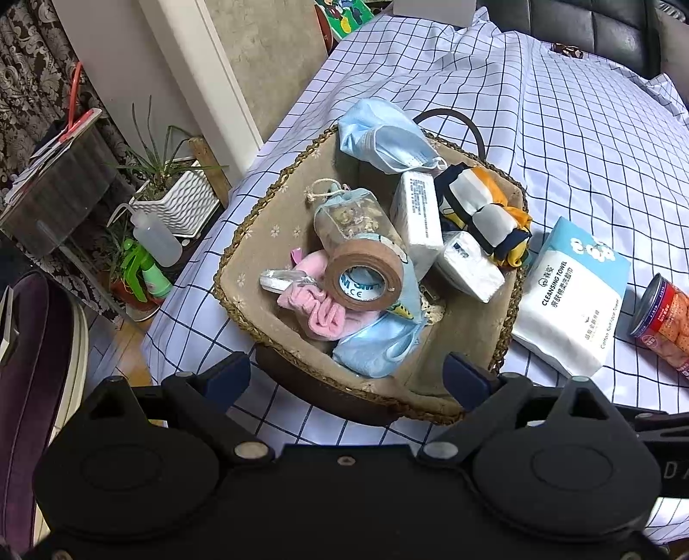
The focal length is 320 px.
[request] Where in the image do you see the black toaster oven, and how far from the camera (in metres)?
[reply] This photo doesn't show any black toaster oven.
[request] Locate the tape roll and estimate the distance from the camera (metres).
[reply] (362,280), 0.17 m
[request] does point (552,334) exceed 0.093 m in distance from the camera
Return a boolean.
[reply] true
[request] Determine the distance from point (106,296) to point (502,178). Round it.
[reply] Close to 0.79 m.
[request] Measure the straight-line distance from the woven basket at (267,241) to point (392,385). Round it.
[reply] Roughly 0.13 m in a straight line.
